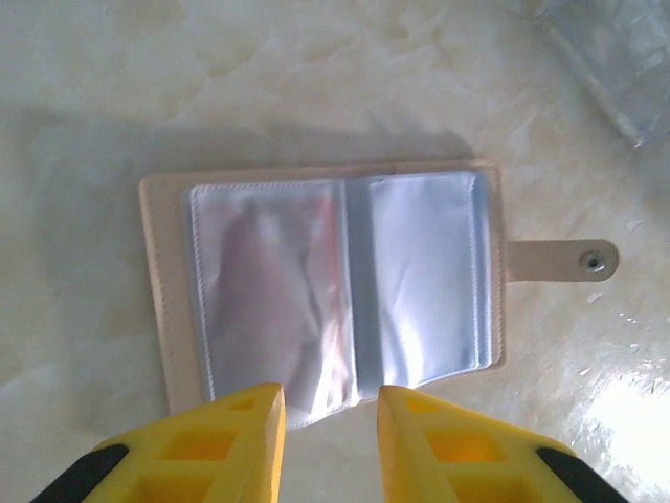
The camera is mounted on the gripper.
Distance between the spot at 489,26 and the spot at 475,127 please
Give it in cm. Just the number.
4.8
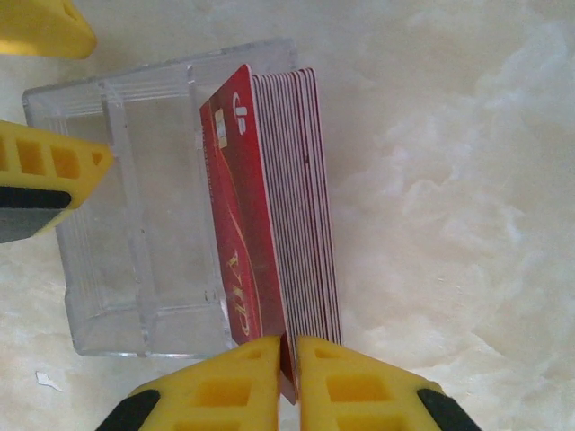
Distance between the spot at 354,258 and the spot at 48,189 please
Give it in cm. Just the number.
13.0
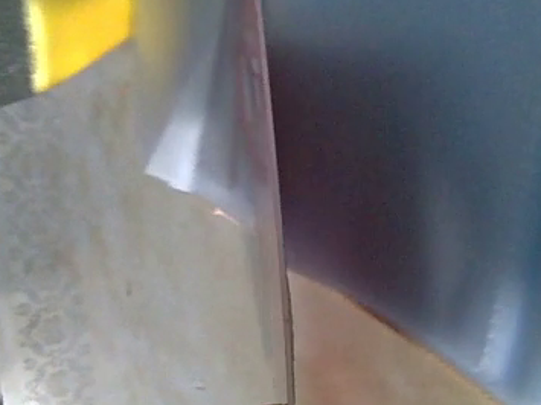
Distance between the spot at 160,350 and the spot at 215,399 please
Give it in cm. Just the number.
3.8
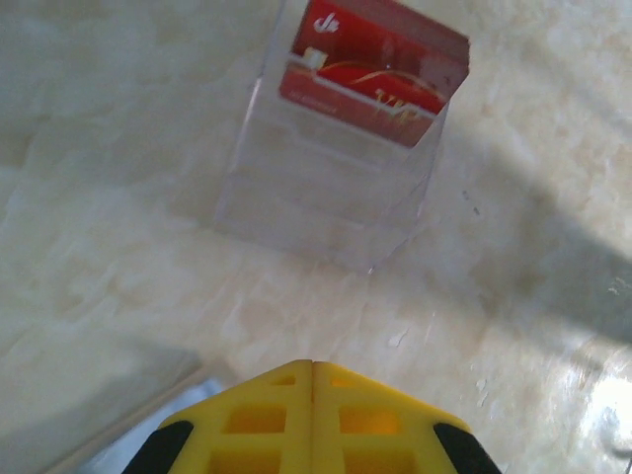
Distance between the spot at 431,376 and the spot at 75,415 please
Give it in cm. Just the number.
20.3
